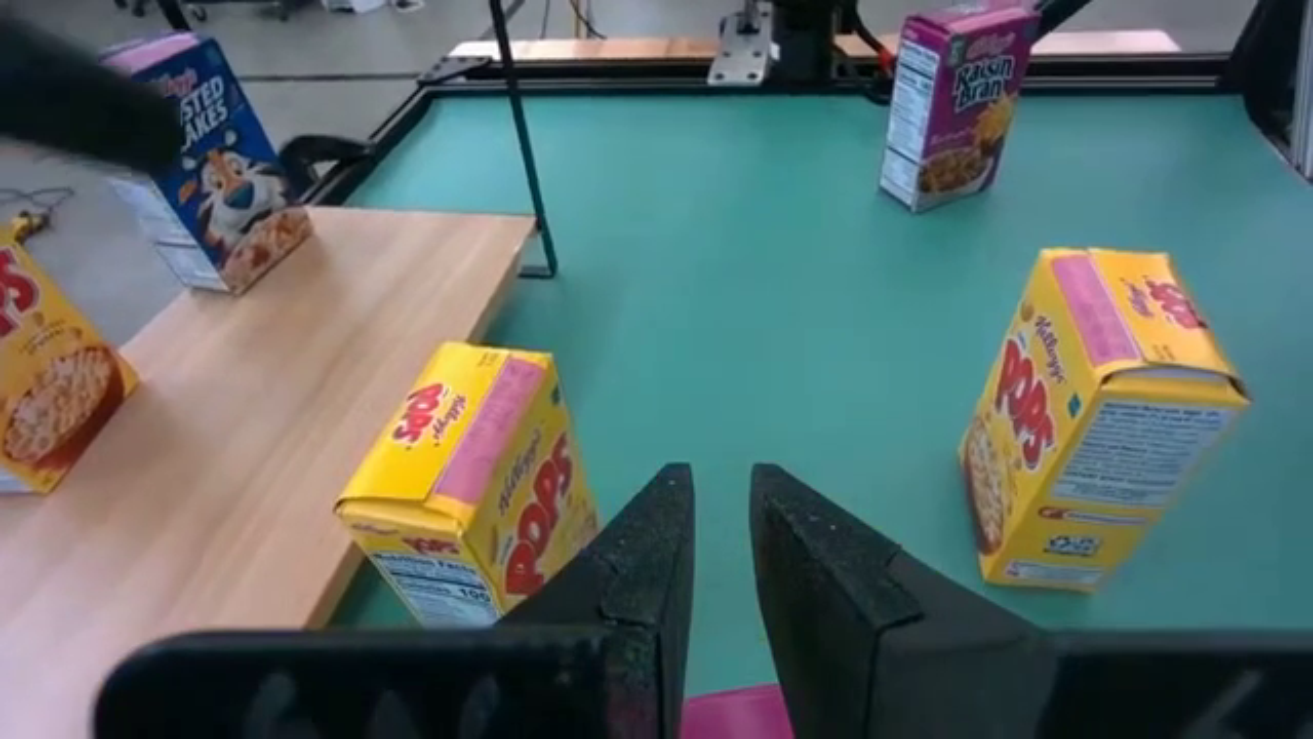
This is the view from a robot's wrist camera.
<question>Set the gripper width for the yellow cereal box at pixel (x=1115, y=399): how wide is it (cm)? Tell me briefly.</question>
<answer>My estimate is 8.3 centimeters.</answer>
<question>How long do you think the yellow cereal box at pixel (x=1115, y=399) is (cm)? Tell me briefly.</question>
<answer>I'd guess 13.2 centimeters.</answer>
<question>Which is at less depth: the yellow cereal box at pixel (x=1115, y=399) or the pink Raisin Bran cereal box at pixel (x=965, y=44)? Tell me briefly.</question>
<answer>The closer one is the yellow cereal box.</answer>
